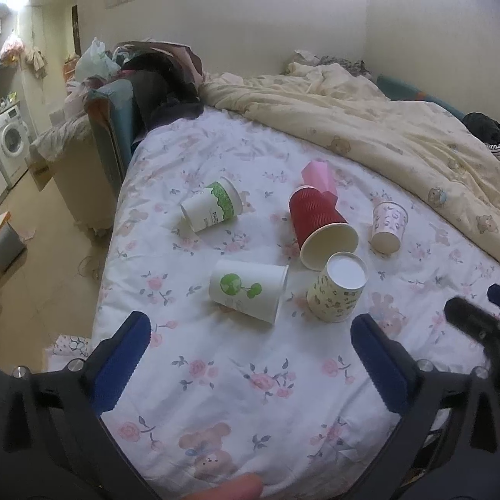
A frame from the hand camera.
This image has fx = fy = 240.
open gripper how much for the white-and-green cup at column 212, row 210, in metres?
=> 0.059m.
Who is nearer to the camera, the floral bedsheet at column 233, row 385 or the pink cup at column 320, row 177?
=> The floral bedsheet.
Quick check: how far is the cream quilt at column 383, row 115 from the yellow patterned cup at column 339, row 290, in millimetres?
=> 892mm.
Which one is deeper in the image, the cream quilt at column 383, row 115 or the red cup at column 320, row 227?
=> The cream quilt.
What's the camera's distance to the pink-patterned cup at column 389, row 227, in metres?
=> 0.336m.
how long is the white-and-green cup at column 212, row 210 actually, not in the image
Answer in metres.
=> 0.091m.
